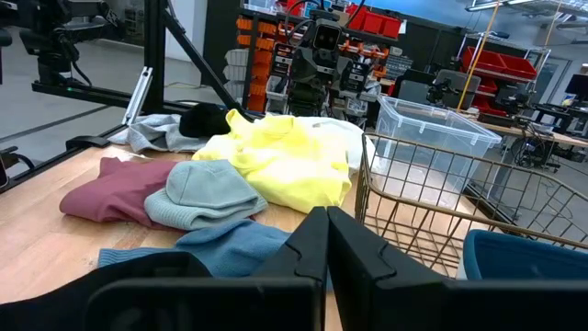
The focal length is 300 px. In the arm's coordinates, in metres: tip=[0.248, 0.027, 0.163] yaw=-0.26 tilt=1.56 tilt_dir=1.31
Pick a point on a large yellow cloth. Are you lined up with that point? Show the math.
Large yellow cloth: pixel (287, 158)
Going straight down, the gripper lands: below the picture
Offset right in the picture ≈ -0.007 m
Offset up in the picture ≈ 0.339 m
Picture right, in the arm's axes = (cos(yaw), sin(yaw)) = (cos(-0.26), sin(-0.26)) = (0.966, -0.257)
Picture up, in the arm's axes = (-sin(yaw), cos(yaw)) = (0.257, 0.966)
Move = offset right * picture right + offset up * picture up = -0.007 * (0.966, -0.257) + 0.339 * (0.257, 0.966) = (0.080, 0.329) m
Goal = tip + move = (0.248, 0.027) + (0.080, 0.329) = (0.328, 0.356) m
Distance to move = sqrt(0.080^2 + 0.329^2) = 0.339 m
Lined up (within 0.02 m)? 0.339 >= 0.02, so no
